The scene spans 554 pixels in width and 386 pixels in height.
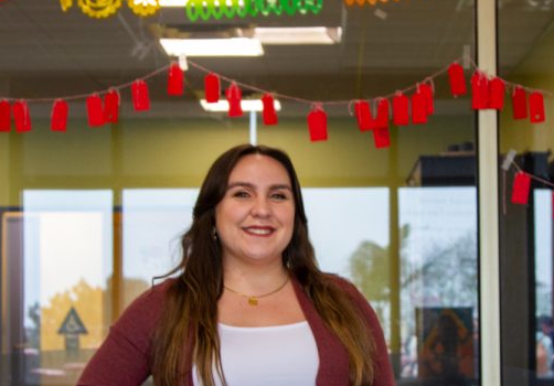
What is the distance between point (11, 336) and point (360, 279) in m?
1.24

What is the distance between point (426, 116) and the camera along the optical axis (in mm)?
3518

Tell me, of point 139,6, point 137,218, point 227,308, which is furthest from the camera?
point 137,218

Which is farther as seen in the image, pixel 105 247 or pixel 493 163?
pixel 105 247

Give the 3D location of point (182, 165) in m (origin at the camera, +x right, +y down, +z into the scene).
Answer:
(-0.33, -0.09, 3.85)

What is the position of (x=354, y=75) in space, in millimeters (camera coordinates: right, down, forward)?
(254, -384, 3649)

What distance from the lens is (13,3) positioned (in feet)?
12.2

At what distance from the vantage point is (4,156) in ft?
12.6

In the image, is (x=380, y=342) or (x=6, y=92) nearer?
(x=380, y=342)

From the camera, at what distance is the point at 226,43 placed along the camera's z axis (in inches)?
144

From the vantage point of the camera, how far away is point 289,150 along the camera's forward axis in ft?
12.2

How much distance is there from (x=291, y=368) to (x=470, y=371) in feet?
5.13

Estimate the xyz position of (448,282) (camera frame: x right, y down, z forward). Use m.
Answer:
(0.57, 0.30, 3.70)

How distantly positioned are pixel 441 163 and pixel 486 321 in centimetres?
58

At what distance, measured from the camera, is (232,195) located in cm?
229

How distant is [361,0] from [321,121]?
48 cm

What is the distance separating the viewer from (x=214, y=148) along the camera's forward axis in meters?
3.82

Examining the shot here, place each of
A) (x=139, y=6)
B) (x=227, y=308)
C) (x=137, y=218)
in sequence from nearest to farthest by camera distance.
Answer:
(x=227, y=308)
(x=139, y=6)
(x=137, y=218)

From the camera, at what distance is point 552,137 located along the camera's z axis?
350cm

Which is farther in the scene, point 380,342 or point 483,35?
point 483,35

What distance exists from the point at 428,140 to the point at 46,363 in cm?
155

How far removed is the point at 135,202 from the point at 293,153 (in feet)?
2.05

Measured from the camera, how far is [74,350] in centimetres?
402
